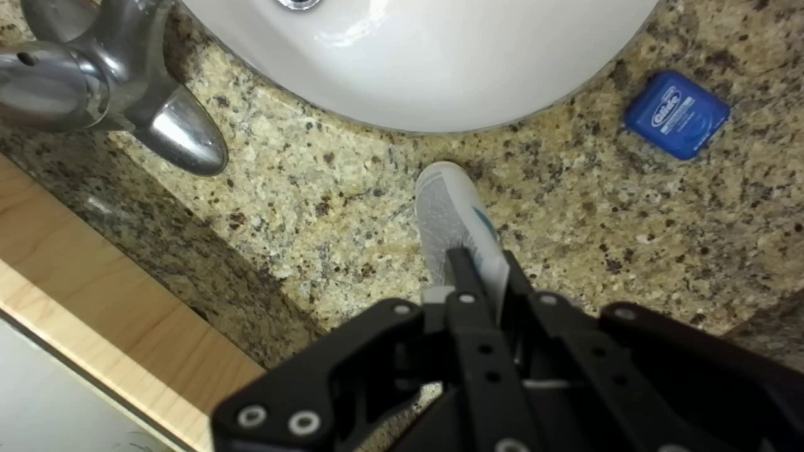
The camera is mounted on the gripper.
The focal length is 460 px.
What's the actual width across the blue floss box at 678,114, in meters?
0.050 meters
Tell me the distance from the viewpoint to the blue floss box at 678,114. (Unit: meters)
0.284 meters
